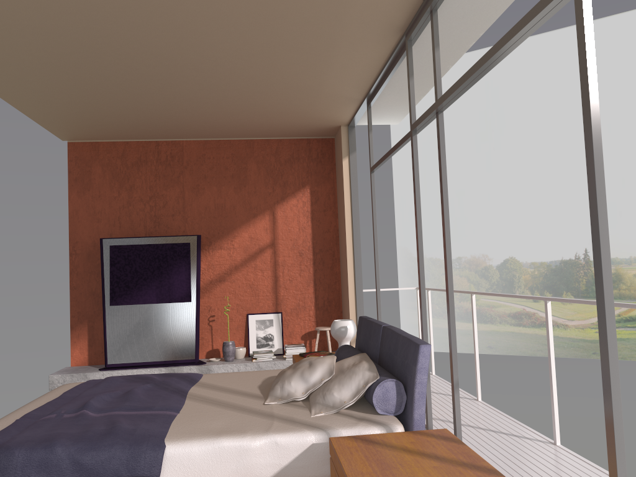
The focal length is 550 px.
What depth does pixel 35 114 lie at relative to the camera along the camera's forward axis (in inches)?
235

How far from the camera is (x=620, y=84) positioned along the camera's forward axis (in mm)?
20252

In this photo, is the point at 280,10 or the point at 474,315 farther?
the point at 474,315

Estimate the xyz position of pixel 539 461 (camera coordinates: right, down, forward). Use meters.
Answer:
(1.40, 1.41, 3.48)

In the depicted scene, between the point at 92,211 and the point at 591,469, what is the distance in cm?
617

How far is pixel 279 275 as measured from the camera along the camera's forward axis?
7309 mm

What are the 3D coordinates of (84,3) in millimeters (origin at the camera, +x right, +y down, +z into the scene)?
(-1540, -1548, 3627)

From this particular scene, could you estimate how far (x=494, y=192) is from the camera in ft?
74.3

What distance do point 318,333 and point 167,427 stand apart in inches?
171

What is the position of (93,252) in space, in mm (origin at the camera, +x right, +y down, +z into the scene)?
(-2881, 179, 7066)

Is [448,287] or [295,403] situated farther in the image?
[448,287]

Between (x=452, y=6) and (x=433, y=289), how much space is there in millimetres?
3257

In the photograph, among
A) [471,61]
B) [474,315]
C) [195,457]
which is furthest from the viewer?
[471,61]

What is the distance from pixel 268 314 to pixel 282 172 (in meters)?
1.90

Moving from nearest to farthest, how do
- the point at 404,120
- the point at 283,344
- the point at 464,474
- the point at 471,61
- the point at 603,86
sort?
the point at 464,474 < the point at 283,344 < the point at 603,86 < the point at 471,61 < the point at 404,120

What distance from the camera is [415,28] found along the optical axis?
405cm

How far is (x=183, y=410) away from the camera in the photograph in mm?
3161

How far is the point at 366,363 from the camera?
124 inches

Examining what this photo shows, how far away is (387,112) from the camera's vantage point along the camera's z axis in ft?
21.2

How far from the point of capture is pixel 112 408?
315 centimetres

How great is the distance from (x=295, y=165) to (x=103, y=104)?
8.56ft

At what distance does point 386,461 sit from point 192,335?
4.85 meters

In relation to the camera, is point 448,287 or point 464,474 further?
point 448,287
